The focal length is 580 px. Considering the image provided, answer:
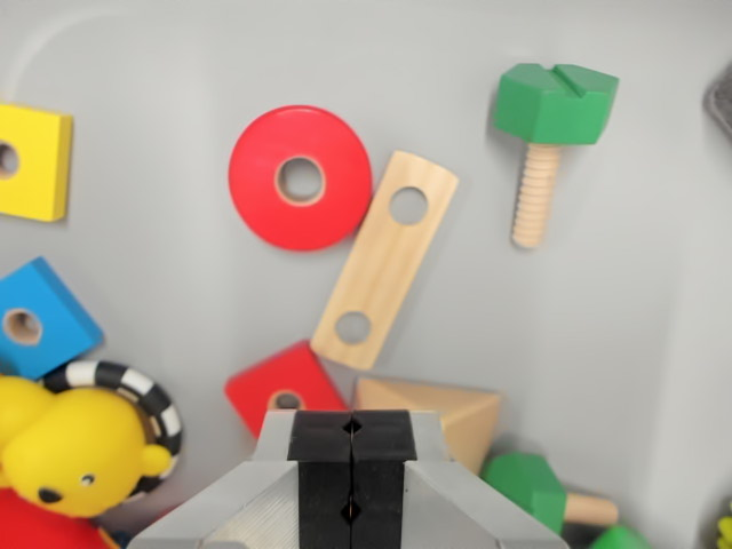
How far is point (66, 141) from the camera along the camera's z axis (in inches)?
7.57

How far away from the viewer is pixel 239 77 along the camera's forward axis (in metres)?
0.192

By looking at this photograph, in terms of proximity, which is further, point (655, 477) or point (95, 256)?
point (655, 477)

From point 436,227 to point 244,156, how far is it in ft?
0.229

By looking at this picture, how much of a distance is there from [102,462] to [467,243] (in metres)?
0.146

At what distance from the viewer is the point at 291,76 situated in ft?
0.633

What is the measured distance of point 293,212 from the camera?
7.52 inches

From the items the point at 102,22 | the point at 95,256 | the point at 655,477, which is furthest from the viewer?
the point at 655,477

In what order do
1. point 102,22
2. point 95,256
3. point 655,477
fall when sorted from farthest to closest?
point 655,477 → point 95,256 → point 102,22

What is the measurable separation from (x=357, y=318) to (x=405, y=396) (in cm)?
3.4

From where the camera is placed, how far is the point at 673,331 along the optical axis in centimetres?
22.7

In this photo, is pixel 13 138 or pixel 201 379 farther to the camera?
pixel 201 379

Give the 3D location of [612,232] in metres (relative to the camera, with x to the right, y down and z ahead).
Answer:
(0.087, -0.016, 0.214)

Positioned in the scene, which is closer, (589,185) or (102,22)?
(102,22)

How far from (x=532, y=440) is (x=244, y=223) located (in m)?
0.144

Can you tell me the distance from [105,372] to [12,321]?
3.6 cm

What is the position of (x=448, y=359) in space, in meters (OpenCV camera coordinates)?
(0.029, 0.032, 0.226)

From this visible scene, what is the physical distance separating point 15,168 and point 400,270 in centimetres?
13.6

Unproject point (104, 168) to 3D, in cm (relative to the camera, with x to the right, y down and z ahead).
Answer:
(-9.2, -3.7, 19.8)

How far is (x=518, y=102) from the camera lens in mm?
175

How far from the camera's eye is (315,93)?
0.195 metres

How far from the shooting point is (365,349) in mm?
218

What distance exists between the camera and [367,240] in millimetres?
207
